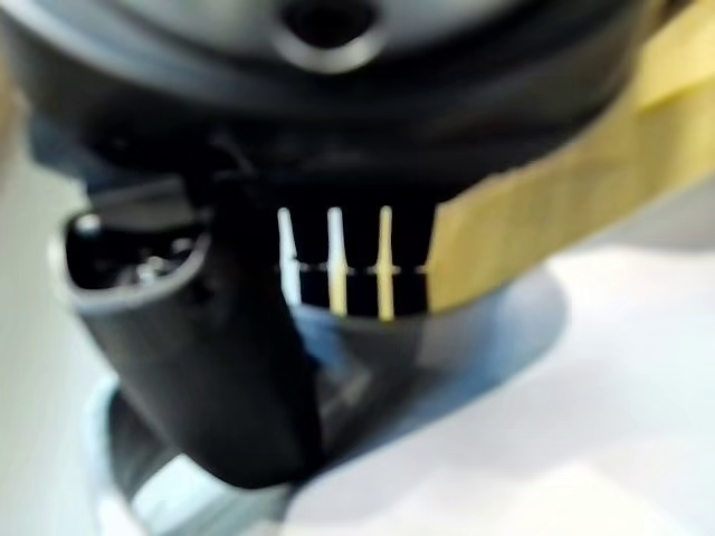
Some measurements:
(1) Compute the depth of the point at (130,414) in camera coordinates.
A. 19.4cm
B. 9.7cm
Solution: B
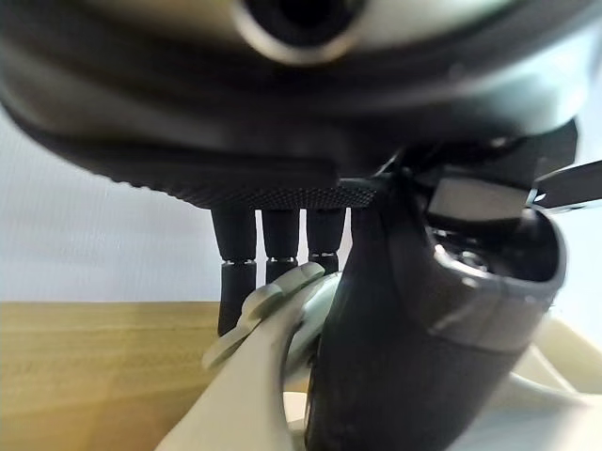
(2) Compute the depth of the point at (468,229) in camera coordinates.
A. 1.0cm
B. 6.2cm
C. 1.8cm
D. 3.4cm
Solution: B
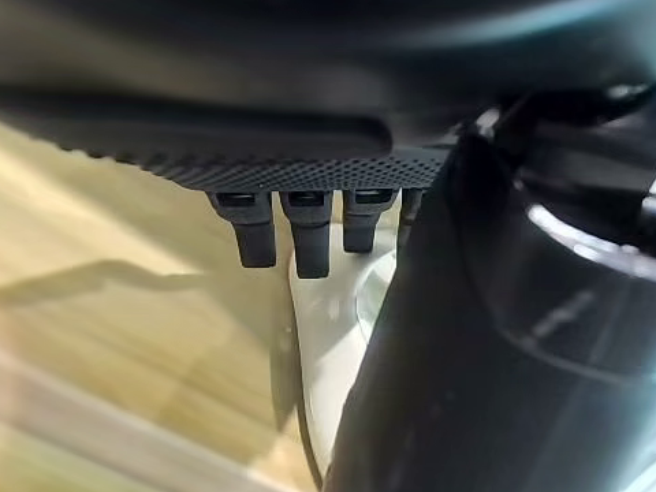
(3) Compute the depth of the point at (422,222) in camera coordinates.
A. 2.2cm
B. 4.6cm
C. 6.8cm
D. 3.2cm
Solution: C
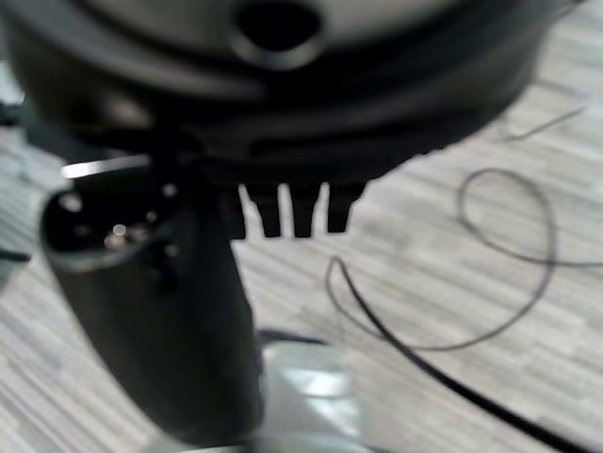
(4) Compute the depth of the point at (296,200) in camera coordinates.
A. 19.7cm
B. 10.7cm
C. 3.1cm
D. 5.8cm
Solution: B
